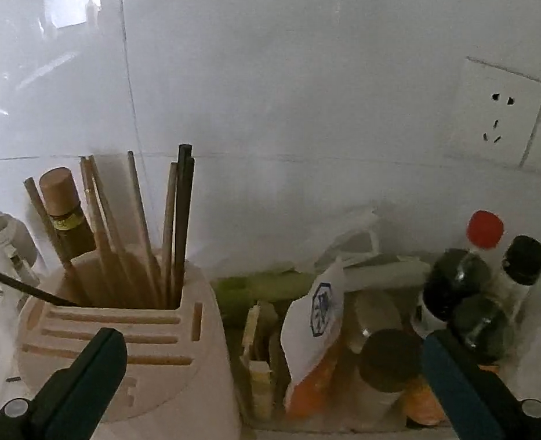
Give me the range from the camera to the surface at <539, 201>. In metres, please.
0.281 m
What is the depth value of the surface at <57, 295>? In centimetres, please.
21.0 cm
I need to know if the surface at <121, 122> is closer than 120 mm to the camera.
no
